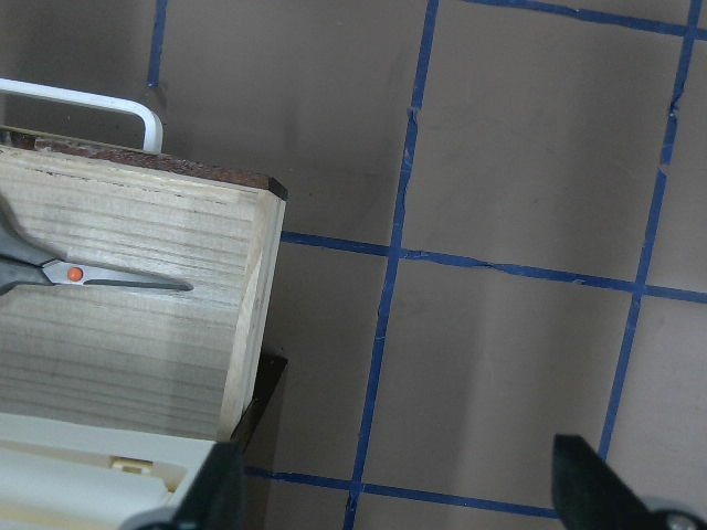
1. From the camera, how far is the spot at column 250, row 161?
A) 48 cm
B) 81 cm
A)
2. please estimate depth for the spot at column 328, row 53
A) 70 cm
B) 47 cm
B)
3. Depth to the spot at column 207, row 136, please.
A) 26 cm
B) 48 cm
B)
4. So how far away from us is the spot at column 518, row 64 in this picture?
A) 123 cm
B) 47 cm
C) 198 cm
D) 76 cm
B)
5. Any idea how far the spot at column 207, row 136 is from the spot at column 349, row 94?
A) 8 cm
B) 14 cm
B)
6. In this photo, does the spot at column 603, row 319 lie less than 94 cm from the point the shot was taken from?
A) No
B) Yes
B)
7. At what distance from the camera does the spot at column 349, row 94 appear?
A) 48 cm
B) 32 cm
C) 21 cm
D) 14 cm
A)
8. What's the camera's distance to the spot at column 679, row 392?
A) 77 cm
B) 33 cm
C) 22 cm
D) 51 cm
D)
